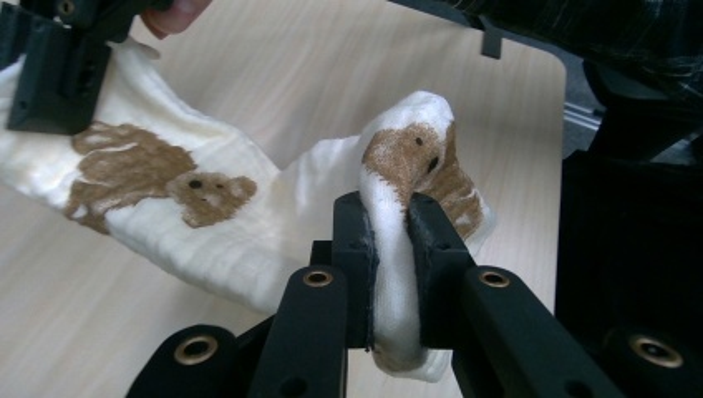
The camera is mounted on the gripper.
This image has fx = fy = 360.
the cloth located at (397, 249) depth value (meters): 0.089
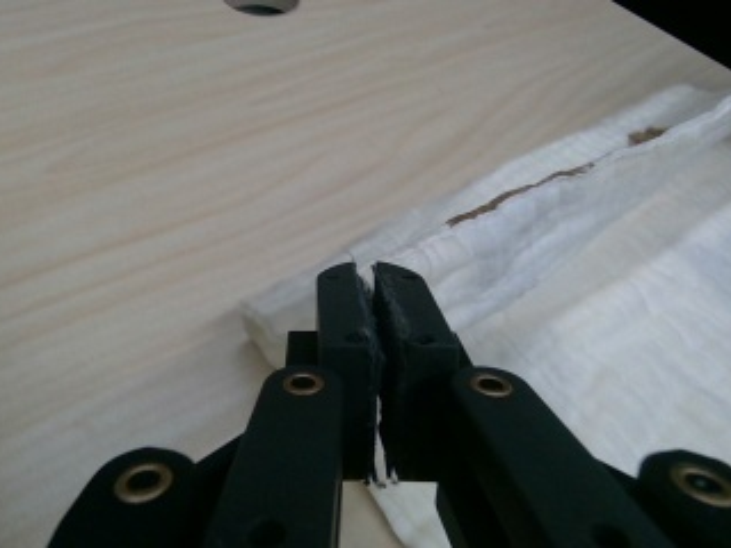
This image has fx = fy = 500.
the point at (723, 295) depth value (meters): 0.227
